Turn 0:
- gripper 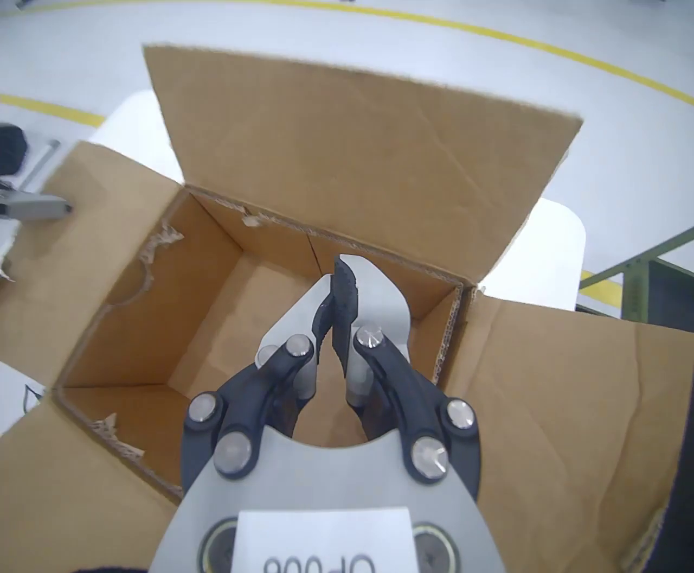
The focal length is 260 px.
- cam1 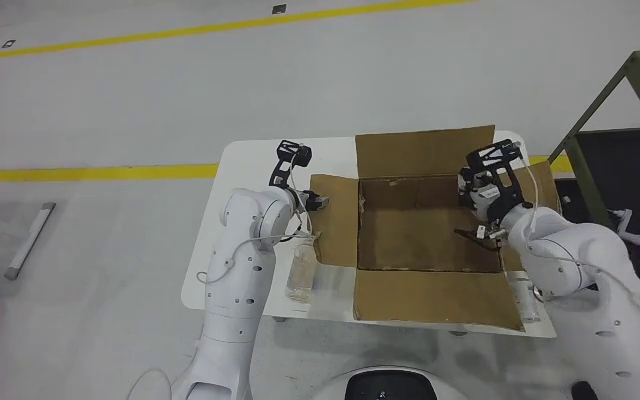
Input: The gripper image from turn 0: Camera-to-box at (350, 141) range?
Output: 17.1 cm
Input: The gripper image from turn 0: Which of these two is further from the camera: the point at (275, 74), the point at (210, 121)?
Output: the point at (210, 121)
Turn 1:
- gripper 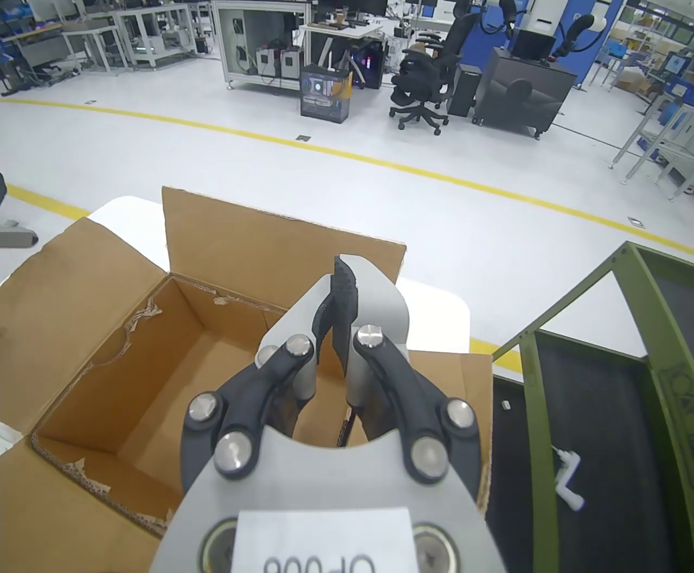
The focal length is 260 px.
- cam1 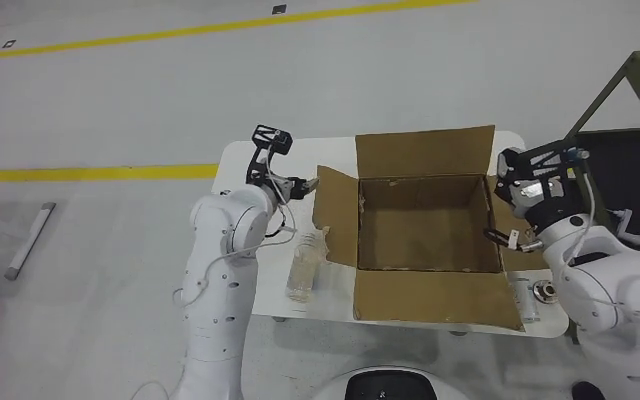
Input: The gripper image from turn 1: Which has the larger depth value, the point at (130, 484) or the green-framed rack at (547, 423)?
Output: the green-framed rack at (547, 423)
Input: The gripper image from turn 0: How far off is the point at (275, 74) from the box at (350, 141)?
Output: 6.5 cm
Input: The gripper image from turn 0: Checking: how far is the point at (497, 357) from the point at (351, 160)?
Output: 16.9 cm
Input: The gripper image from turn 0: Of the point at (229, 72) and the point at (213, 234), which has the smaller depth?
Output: the point at (229, 72)
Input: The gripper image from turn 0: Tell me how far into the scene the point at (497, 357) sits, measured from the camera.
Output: 17.3 cm
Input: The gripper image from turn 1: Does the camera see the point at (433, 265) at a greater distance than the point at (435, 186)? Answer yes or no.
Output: no
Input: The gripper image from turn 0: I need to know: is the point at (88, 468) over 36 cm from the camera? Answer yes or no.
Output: no
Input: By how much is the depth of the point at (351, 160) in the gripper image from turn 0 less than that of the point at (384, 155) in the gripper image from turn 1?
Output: 205.1 cm
